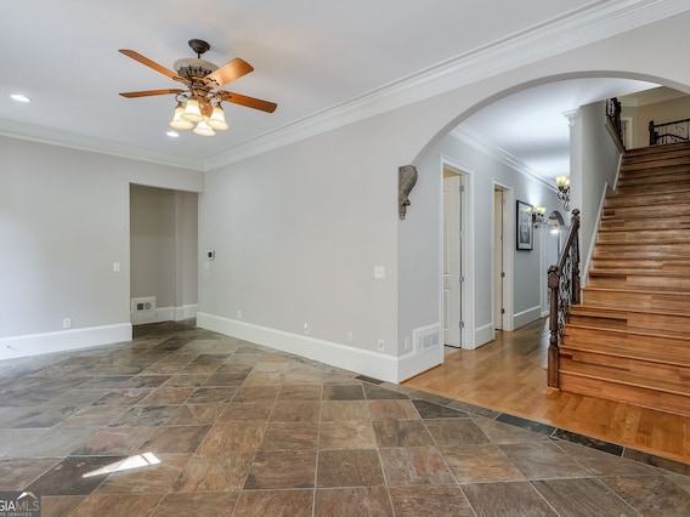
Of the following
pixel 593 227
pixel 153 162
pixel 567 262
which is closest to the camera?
pixel 567 262

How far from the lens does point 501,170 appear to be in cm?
553

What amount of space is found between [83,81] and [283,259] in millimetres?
2662

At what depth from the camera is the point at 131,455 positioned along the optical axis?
2.26 m

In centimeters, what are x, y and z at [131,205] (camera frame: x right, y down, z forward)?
(-385, -96, 642)

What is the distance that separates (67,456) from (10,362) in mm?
2949

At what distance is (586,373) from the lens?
10.6 ft

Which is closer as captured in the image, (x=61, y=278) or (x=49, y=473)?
(x=49, y=473)

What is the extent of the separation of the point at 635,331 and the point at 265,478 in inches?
137

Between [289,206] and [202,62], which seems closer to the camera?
[202,62]

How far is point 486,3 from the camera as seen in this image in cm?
220

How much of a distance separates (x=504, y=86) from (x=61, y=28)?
3278mm

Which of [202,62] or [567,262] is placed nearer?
[202,62]

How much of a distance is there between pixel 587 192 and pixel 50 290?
275 inches

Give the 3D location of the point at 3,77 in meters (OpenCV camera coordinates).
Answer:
(-3.10, -1.65, 3.25)

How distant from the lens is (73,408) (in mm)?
2943

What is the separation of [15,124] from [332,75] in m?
4.13

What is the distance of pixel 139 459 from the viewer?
87.3 inches

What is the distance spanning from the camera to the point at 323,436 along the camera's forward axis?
247 cm

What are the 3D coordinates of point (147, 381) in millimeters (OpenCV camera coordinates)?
(-1974, 1235, 3551)

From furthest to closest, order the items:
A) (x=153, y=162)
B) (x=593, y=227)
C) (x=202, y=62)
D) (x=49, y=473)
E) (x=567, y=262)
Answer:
1. (x=153, y=162)
2. (x=593, y=227)
3. (x=567, y=262)
4. (x=202, y=62)
5. (x=49, y=473)

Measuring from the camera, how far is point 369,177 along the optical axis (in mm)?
3665

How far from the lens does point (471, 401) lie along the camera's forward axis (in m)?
3.05
